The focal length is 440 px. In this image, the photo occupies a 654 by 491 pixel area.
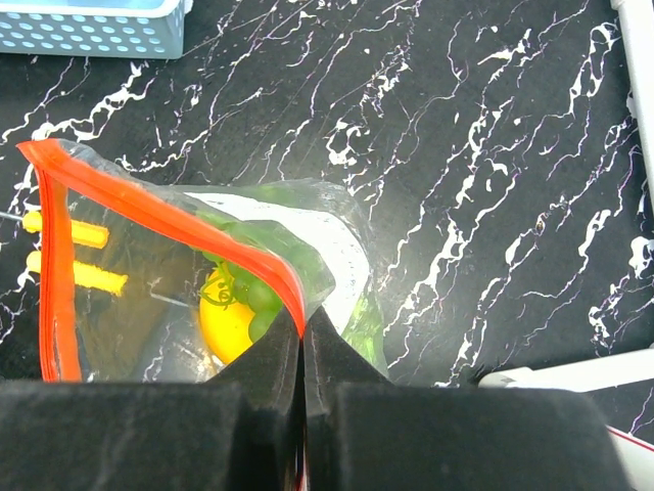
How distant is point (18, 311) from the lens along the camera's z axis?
0.35 meters

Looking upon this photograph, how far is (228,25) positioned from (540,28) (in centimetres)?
29.5

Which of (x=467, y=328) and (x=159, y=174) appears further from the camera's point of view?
(x=467, y=328)

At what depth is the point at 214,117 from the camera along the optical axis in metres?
0.39

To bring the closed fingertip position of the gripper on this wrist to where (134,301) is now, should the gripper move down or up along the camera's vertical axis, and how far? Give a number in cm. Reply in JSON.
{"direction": "down", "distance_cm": 2.6}

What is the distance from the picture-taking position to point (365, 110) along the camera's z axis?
0.40m

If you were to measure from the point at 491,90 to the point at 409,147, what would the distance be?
0.10 m

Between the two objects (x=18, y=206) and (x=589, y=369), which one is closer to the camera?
(x=18, y=206)

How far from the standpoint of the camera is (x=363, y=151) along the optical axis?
1.317ft

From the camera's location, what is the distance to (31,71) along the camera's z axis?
14.42 inches

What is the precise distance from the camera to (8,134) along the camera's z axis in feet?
1.19

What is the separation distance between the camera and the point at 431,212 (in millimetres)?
407

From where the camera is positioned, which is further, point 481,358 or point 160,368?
point 481,358

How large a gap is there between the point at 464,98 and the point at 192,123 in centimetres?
24.9

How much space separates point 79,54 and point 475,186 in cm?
36.7

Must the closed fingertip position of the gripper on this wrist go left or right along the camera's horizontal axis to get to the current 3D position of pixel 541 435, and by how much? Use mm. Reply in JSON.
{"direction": "right", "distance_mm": 24}

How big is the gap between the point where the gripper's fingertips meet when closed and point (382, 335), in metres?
0.26

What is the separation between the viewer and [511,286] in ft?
1.36

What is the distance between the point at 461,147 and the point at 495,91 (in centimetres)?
6.4

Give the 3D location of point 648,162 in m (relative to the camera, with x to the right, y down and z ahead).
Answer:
(0.300, -0.078, 0.425)

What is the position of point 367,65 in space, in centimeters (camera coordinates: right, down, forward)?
(3.6, -16.3, 40.6)

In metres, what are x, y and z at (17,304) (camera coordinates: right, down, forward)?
(-0.258, 0.049, 0.355)

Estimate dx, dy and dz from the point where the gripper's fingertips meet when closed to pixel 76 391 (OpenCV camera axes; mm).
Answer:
(-11, -9, -115)

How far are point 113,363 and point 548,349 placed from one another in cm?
38.6

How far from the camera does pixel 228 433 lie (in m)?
0.04
